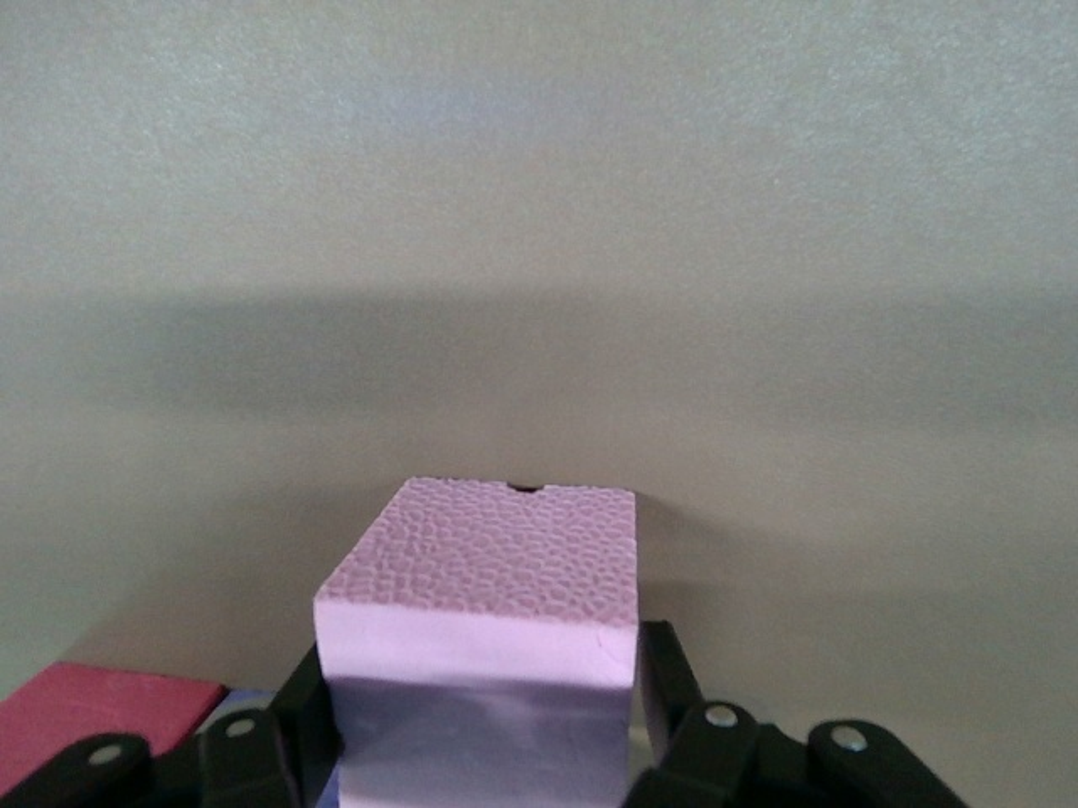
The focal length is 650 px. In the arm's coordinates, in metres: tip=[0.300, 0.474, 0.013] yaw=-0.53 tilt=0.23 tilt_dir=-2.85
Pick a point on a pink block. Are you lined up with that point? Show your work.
Pink block: at (480, 632)
Going straight down, the gripper lands at: (499, 643)
Error right in the picture ≈ 0.005 m (measured parallel to the ground, though from here the point appears left of the landing spot)
Error up in the picture ≈ 0.029 m
Picture right, in the arm's axes = (cos(yaw), sin(yaw)) = (cos(-0.53), sin(-0.53)) = (0.863, -0.506)
Picture up, in the arm's axes = (-sin(yaw), cos(yaw)) = (0.506, 0.863)
Move = error right * picture right + error up * picture up = 0.005 * (0.863, -0.506) + 0.029 * (0.506, 0.863) = (0.019, 0.022) m
Target = tip + move = (0.300, 0.474) + (0.019, 0.022) = (0.319, 0.496) m
Length of the move = sqrt(0.019^2 + 0.022^2) = 0.029 m
Lined up (within 0.02 m)? 0.029 >= 0.02, so no
